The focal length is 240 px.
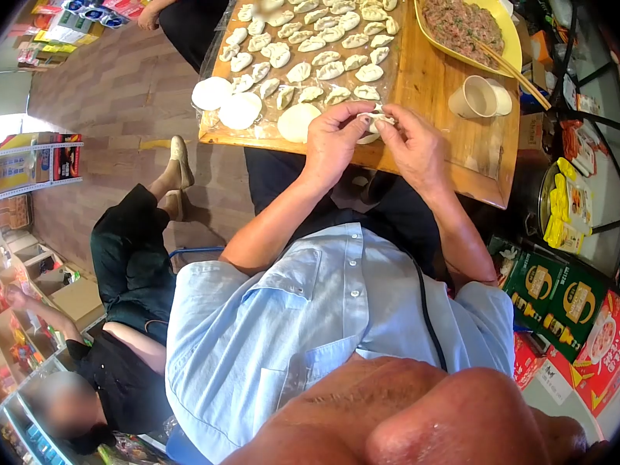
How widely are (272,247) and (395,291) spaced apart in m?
0.201

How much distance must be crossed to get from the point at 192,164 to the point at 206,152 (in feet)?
0.407

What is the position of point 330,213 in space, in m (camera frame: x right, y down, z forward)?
(0.045, -0.041, 0.524)

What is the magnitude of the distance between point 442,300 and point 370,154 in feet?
0.889

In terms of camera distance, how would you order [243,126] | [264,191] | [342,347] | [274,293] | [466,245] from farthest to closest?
[264,191] → [243,126] → [466,245] → [274,293] → [342,347]

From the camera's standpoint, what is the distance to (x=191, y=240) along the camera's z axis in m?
1.244

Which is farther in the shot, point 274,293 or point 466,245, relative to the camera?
point 466,245

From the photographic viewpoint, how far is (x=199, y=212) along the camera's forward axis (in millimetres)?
1187

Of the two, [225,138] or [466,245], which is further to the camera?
[225,138]

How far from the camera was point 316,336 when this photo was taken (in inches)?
8.40

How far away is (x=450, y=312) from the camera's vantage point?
242mm

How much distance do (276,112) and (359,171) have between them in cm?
70.3

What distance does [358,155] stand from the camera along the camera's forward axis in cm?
40.3

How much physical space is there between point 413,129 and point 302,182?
0.533 ft

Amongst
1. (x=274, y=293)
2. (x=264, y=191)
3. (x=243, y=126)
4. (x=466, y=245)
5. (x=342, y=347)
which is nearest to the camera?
(x=342, y=347)

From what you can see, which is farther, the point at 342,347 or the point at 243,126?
the point at 243,126

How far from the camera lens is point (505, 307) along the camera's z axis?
0.273 metres

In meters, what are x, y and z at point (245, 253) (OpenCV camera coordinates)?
(-0.102, 0.033, 0.368)

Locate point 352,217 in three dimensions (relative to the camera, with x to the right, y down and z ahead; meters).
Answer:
(0.091, -0.033, 0.509)

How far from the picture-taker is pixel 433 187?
287 millimetres

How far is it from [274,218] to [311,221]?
0.176m

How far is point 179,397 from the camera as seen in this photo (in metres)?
0.161

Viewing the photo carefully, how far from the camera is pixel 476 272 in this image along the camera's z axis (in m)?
0.319
